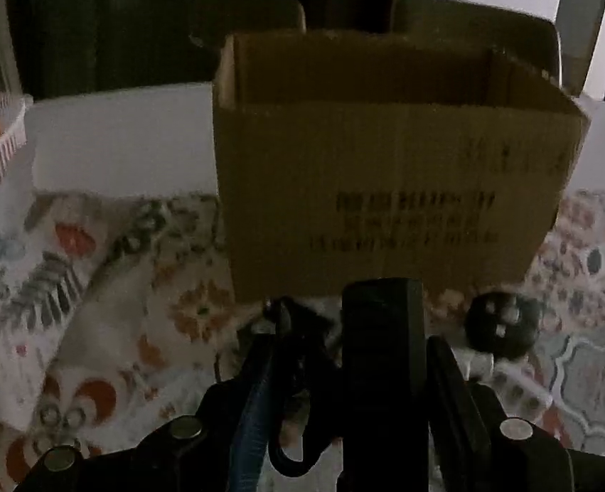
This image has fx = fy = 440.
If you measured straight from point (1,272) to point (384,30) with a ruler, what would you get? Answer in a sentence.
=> The vector from point (1,272) to point (384,30) has a length of 143.6 centimetres.
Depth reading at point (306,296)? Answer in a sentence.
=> The camera is separated from point (306,296) by 31.0 centimetres.
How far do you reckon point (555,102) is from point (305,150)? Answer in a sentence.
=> Point (305,150) lies at a distance from point (555,102) of about 19.1 centimetres.
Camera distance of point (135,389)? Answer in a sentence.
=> Judging by eye, point (135,389) is 26.0 centimetres from the camera.
